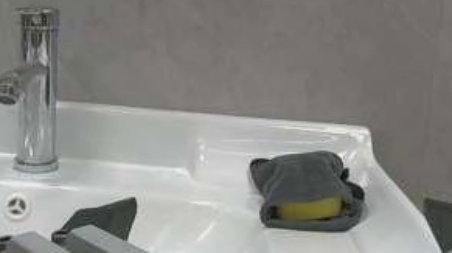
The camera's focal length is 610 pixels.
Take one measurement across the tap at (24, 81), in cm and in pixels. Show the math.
True size ≈ 18.9 cm
Endpoints: (24, 8), (24, 171)
Apparent size = 171 - 8 = 163 px
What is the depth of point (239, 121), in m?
0.772
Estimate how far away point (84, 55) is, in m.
0.771
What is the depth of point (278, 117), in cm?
79.1
